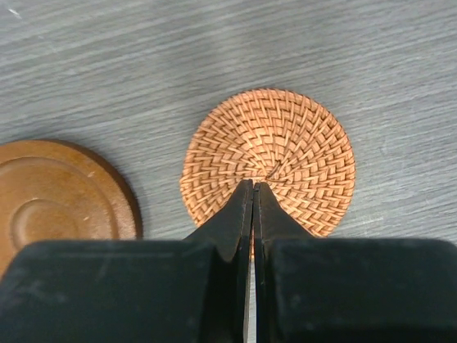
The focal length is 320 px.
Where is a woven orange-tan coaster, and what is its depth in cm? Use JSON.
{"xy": [275, 137], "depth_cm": 17.8}
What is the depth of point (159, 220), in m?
0.190
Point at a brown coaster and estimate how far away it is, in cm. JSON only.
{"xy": [61, 191], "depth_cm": 18.1}
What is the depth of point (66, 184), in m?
0.180
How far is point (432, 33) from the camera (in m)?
0.177
